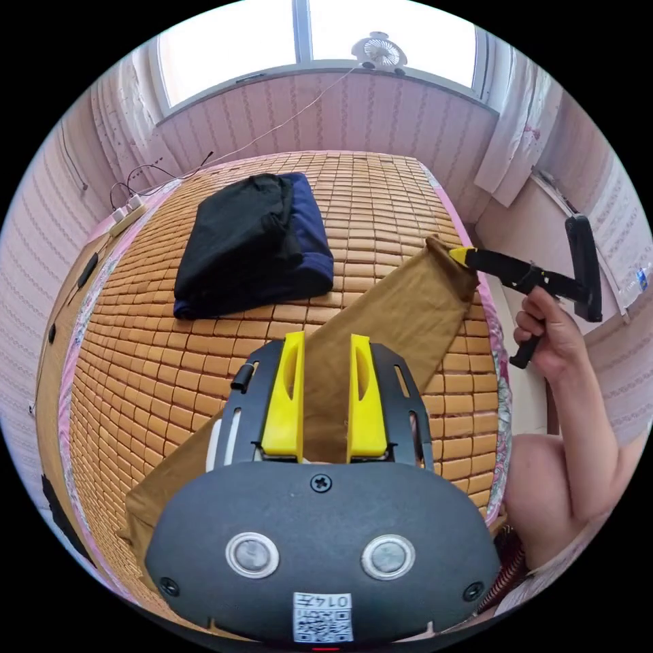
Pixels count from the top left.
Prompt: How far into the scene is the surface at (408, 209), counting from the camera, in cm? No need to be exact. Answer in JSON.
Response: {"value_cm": 28}

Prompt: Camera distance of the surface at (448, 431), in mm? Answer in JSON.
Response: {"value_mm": 154}

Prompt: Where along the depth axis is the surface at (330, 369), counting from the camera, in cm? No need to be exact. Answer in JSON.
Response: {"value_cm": 18}

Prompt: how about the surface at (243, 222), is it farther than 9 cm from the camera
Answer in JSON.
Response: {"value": true}

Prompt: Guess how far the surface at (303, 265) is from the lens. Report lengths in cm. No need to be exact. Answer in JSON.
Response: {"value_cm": 20}

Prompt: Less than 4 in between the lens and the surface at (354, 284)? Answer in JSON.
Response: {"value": false}

